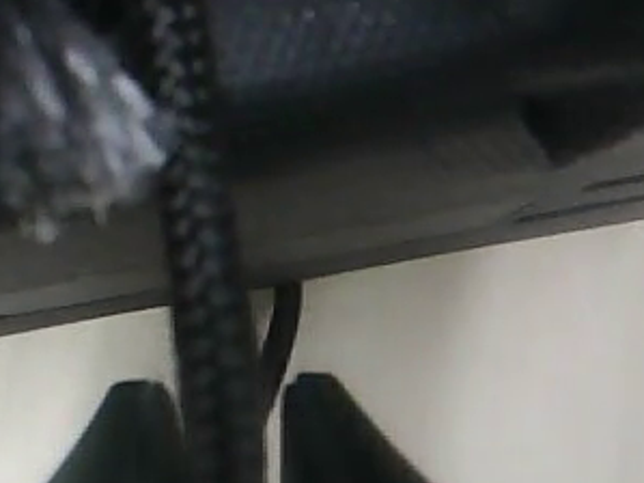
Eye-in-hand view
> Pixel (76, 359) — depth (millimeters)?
268mm
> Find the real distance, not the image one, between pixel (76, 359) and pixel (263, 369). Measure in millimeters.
48mm
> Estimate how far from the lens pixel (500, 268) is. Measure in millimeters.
287mm
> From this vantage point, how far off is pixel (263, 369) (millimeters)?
271mm
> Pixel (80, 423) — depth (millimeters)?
264mm
